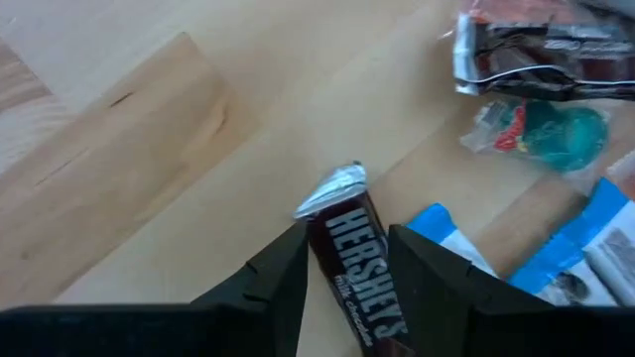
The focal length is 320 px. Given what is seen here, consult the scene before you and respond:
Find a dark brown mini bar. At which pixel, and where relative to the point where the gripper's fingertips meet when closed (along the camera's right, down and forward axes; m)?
[349,260], offset (0.000, 0.009, 0.005)

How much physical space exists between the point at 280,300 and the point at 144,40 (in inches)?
3.98

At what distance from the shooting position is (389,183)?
126 millimetres

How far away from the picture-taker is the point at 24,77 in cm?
10.6

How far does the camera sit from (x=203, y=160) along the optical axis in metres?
0.116

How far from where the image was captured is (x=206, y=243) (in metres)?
0.119

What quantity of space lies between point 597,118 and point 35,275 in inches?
8.44

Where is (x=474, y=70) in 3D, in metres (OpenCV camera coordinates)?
(0.052, -0.037, 0.107)

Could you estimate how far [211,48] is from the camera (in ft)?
0.372

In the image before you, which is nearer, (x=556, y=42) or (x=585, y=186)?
(x=556, y=42)

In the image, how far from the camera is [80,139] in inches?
4.33

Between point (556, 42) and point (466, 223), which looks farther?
point (466, 223)

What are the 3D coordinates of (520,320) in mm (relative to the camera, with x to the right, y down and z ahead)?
(30, 21, 47)

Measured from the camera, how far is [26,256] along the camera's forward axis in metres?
0.111

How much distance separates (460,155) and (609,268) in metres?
0.079

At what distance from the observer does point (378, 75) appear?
12.2 cm

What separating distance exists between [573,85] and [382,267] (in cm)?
8.9
